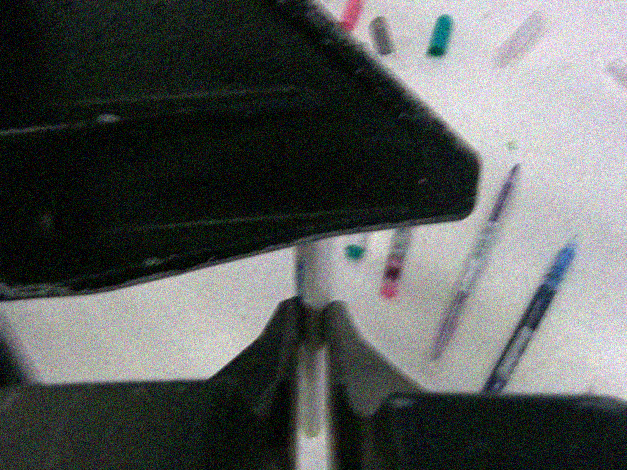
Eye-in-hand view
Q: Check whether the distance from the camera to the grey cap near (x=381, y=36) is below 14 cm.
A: No
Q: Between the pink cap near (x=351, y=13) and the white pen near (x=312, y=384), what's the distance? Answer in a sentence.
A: It comes to 33.0 cm.
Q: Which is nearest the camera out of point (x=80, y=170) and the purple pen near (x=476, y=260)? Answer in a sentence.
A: That's point (x=80, y=170).
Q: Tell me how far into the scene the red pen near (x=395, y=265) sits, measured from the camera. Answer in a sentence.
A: I'd estimate 28.4 cm.
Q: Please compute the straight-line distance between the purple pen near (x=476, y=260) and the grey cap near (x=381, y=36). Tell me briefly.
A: Close to 19.0 cm.
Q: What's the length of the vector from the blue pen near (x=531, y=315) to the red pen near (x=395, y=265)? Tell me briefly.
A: Best guess: 8.5 cm.
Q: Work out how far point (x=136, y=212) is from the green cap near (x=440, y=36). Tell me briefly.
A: roughly 32.0 cm
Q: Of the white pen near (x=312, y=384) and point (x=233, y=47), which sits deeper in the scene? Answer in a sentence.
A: The white pen near (x=312, y=384) is the farther one.
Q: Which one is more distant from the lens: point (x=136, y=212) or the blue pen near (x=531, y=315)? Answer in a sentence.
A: That's the blue pen near (x=531, y=315).
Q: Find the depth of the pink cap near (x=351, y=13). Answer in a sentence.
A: The depth is 37.1 cm.
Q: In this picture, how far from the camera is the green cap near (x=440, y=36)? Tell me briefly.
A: 33.0 cm or so.
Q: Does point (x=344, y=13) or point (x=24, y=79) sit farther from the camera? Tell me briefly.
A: point (x=344, y=13)
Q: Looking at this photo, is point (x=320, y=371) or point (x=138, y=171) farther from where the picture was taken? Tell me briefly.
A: Point (x=320, y=371).
